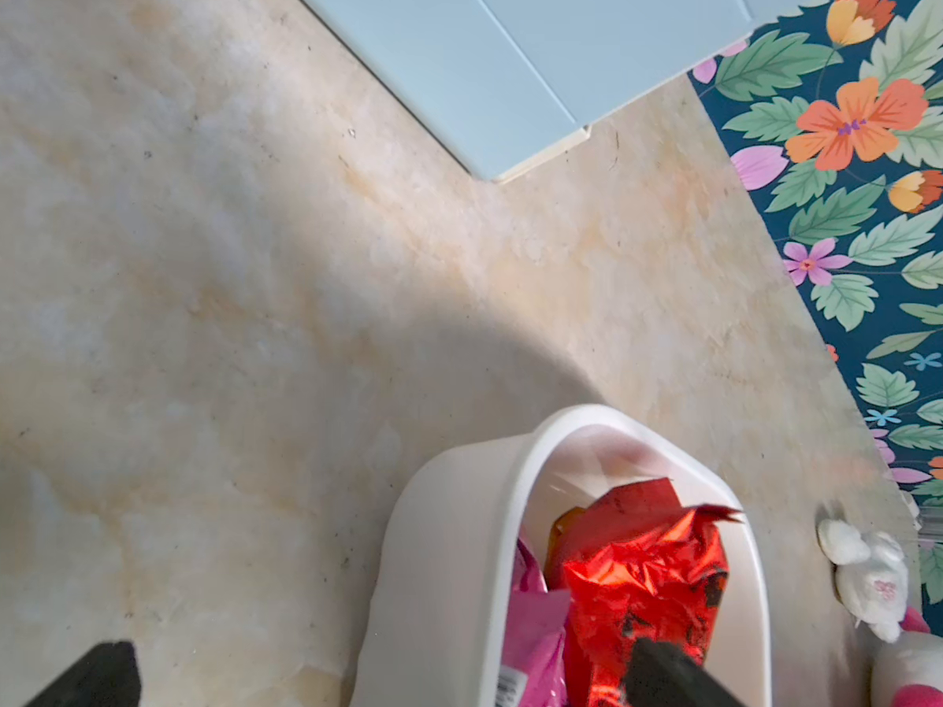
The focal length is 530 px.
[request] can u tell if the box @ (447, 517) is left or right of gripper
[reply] Right, as far as I can tell.
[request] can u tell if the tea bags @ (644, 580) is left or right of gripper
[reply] Right, as far as I can tell.
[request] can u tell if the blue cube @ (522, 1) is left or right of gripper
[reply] Right, as far as I can tell.
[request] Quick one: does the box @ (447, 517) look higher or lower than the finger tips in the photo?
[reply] In the photo, the box @ (447, 517) appears higher than the finger tips.
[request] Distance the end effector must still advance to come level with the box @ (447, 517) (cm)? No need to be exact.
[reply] 5cm in the pointing direction.
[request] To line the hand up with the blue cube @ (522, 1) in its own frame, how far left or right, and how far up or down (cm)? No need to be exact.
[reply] The gripper should go 4cm to the right and 11cm up.
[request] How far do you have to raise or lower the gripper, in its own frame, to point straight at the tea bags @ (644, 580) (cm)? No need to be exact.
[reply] For the arm to point straight at the tea bags @ (644, 580), its up/down shift in gripper coordinates is 3cm down.
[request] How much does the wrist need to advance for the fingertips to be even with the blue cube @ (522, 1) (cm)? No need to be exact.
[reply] 13cm or so.
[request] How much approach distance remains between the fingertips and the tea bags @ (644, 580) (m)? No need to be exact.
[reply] Estimated 0.05m.
